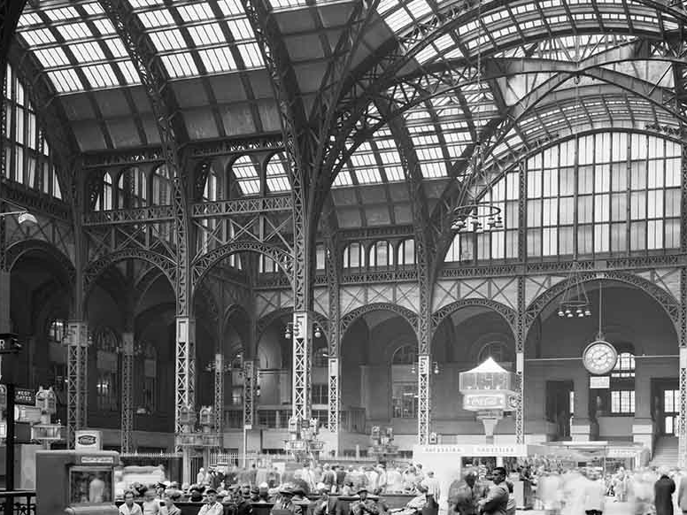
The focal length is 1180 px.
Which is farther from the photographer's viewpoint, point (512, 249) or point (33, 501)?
point (512, 249)

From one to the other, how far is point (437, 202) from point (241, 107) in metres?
11.9

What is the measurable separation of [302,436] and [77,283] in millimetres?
11430

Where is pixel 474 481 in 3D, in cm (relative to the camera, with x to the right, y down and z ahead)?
(185, 319, 1676)

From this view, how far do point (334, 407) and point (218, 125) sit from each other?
12.1 m

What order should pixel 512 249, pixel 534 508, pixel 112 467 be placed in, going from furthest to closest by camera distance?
pixel 512 249 > pixel 534 508 > pixel 112 467

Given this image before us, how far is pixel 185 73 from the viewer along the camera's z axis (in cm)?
4331

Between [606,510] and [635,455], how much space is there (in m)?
11.2

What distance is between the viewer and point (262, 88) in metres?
43.1

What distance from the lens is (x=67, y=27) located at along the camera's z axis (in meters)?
41.9

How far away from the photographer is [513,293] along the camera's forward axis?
52.3 metres

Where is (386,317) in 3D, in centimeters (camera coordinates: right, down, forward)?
(221, 308, 6098)

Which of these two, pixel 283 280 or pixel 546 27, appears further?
pixel 283 280

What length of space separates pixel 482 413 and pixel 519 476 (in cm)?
653

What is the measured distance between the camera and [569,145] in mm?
52996

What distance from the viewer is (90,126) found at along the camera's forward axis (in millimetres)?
45310

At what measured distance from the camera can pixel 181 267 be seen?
1666 inches

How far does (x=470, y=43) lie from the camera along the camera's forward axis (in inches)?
1767

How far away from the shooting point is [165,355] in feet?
186

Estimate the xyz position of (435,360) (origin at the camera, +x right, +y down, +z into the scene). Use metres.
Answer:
(4.62, 5.20, 59.60)

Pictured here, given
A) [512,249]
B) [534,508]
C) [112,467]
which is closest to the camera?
[112,467]

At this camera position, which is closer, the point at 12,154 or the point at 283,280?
the point at 12,154

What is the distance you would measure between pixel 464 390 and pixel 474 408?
1.09 meters
